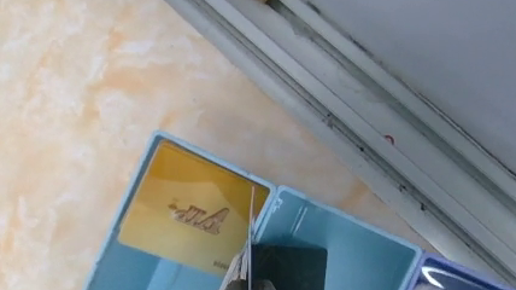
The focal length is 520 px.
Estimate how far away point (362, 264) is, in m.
0.31
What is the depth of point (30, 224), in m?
0.37
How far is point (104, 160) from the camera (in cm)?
35.9
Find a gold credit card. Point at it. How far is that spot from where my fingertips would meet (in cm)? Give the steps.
Where the fingertips would meet: pixel (251, 289), depth ≈ 14.9 cm
Gold credit card: pixel (185, 216), depth ≈ 27.7 cm
Forward = object depth − fingertip depth = 27.7 − 14.9 = 12.8 cm
Right of the fingertips ≈ -3.9 cm
Down from the fingertips ≈ -2.1 cm
Total distance = √(forward² + right² + down²) = √(12.8² + (-3.9)² + (-2.1)²) = 13.5 cm
